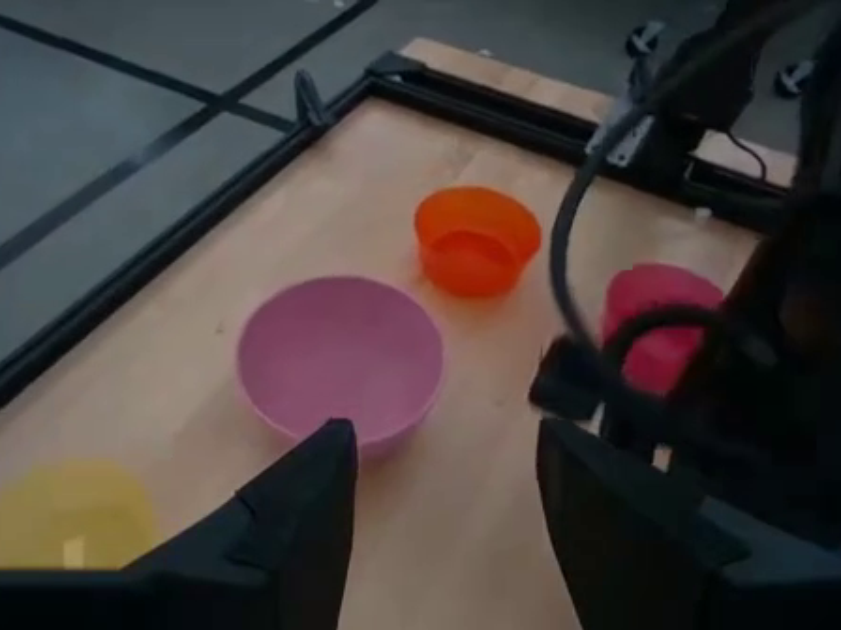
I need to move sideways to line up with the pink bowl near <340, 345>, and the move is 5.7 centimetres left.
